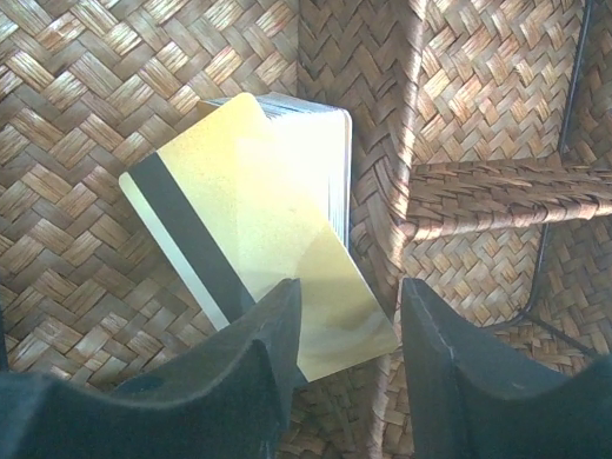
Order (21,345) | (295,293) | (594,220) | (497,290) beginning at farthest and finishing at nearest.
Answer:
(497,290) → (594,220) → (21,345) → (295,293)

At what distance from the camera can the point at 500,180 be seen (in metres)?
0.203

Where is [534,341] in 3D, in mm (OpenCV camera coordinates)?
(124, 61, 265)

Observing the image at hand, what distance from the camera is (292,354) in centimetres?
12.7

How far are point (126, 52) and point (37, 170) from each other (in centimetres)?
4.7

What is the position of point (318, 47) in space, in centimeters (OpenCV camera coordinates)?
(0.5, -6.3, 17.6)

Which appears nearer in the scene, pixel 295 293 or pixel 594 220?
pixel 295 293

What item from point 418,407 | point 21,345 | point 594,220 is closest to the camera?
point 418,407

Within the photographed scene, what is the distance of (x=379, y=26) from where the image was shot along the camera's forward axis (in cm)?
13.8

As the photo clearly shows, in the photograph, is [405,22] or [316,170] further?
[316,170]

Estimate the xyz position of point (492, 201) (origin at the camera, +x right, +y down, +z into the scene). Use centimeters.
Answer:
(6.5, -1.0, 17.3)

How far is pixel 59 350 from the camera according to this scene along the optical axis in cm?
19.5

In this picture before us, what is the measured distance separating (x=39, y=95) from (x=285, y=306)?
10.7cm

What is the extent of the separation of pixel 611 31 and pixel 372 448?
21.6cm

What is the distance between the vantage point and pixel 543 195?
0.597 ft

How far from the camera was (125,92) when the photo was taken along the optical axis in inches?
6.86

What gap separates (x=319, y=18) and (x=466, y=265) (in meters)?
0.147

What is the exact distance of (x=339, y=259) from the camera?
5.73 inches

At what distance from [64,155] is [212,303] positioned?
7.1 centimetres

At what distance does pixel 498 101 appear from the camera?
9.21 inches

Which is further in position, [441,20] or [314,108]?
[441,20]

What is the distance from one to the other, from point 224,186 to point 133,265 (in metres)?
0.070

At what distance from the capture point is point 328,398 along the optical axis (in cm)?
19.1
